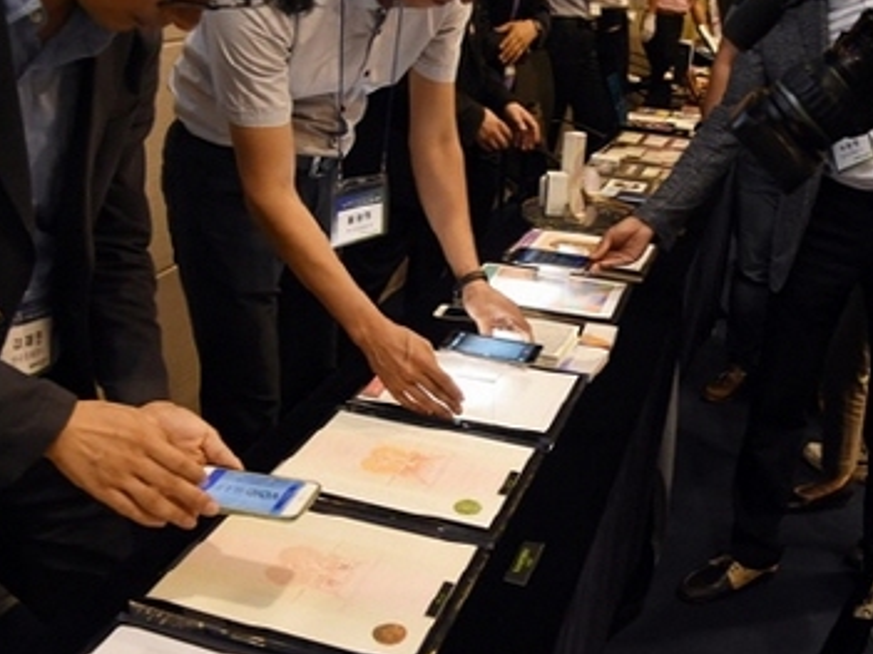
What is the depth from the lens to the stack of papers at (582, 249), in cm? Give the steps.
Edge pixels: (512, 245), (650, 266)
Actual size parallel to the image plane ~ 27.5 cm
Apparent size = sqrt((650 - 512)**2 + (266 - 245)**2) = 140 px
Focal length ~ 970 px
Depth = focal length * actual size / apparent size = 970 * 27.5 / 140 = 190.5 cm
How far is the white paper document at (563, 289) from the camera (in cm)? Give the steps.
Edge pixels: (489, 282), (622, 301)
Actual size parallel to the image plane ~ 23.3 cm
Apparent size = sqrt((622 - 489)**2 + (301 - 282)**2) = 134 px
Depth = focal length * actual size / apparent size = 970 * 23.3 / 134 = 168.7 cm
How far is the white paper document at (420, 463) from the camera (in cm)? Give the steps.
Edge pixels: (303, 445), (515, 487)
Actual size parallel to the image plane ~ 24.2 cm
Apparent size = sqrt((515 - 303)**2 + (487 - 445)**2) = 216 px
Depth = focal length * actual size / apparent size = 970 * 24.2 / 216 = 108.7 cm
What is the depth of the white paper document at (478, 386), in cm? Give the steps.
Edge pixels: (372, 383), (557, 418)
Actual size parallel to the image plane ~ 24.9 cm
Apparent size = sqrt((557 - 372)**2 + (418 - 383)**2) = 188 px
Depth = focal length * actual size / apparent size = 970 * 24.9 / 188 = 128.5 cm
